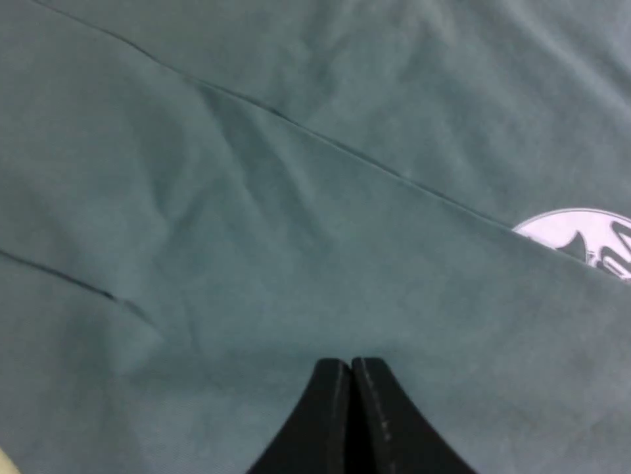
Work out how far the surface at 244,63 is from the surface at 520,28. The real-world distance between the surface at 244,63 and the surface at 520,28 is approximately 12.2 centimeters.
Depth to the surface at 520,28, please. The z-distance from the camera to the surface at 520,28 is 25.8 centimeters.
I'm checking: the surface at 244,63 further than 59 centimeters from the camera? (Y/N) N
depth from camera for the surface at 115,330 Measured from the camera, the surface at 115,330 is 24.9 centimeters away.
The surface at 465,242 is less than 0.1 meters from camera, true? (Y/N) N
